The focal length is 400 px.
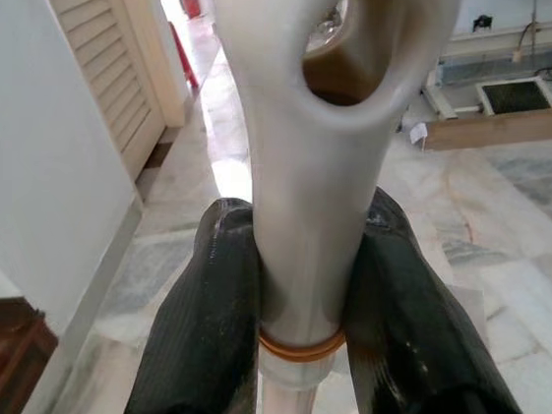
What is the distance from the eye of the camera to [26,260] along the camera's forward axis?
879 mm

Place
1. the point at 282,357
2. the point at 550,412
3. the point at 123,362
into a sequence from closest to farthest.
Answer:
the point at 282,357 < the point at 550,412 < the point at 123,362

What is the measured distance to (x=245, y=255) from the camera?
0.073 meters

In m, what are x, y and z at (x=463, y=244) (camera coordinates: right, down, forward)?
(0.516, 0.102, 1.117)

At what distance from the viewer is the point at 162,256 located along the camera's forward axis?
126.8 cm

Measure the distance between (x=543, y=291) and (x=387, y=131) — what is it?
1.116 m

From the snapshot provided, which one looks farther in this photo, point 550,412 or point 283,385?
point 550,412

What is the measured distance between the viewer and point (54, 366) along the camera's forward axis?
3.050 feet

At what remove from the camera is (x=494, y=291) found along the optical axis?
986mm

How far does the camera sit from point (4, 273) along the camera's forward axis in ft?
2.697

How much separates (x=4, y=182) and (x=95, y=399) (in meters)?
0.527

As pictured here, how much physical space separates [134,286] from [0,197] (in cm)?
46.6

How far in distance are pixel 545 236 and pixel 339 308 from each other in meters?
1.239

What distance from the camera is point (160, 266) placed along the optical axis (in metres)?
1.233

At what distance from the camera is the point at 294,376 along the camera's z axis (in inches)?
3.98

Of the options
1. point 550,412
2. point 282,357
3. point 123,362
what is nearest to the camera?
point 282,357

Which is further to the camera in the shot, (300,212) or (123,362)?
(123,362)

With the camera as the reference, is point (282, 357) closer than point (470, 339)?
No

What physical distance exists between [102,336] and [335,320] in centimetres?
112.1

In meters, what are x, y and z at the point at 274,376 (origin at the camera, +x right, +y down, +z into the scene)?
(-0.001, 0.043, 0.103)

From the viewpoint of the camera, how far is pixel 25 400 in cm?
83.5

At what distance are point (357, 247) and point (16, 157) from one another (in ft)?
3.295

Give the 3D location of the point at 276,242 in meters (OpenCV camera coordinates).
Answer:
(0.000, 0.006, 0.071)
